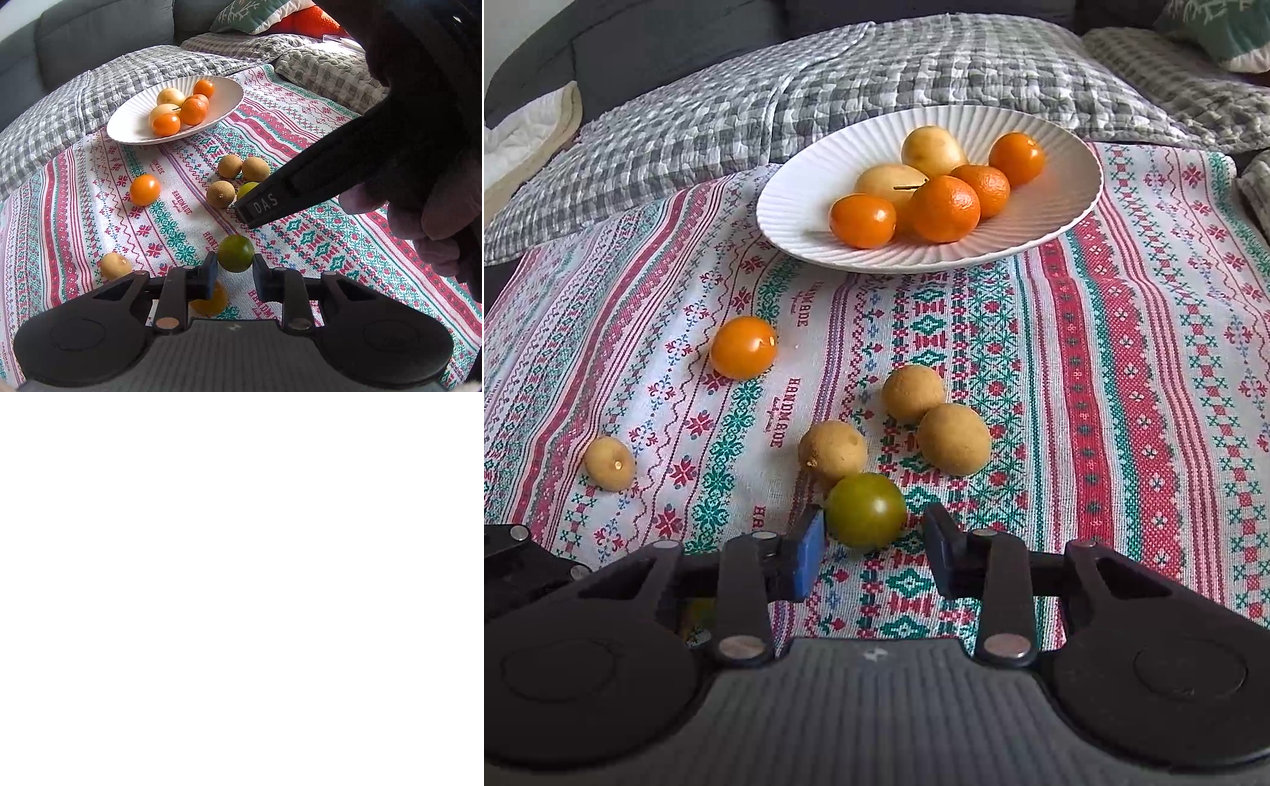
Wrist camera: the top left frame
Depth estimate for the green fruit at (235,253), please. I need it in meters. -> 0.139 meters.
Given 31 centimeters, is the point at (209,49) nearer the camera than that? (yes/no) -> no
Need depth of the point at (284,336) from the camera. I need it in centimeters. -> It's about 5.5 centimeters away.
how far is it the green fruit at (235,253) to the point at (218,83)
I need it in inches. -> Looks like 12.1 inches.
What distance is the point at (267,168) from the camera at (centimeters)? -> 22.7 centimeters, roughly.
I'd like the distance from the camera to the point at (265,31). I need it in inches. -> Its depth is about 18.6 inches.
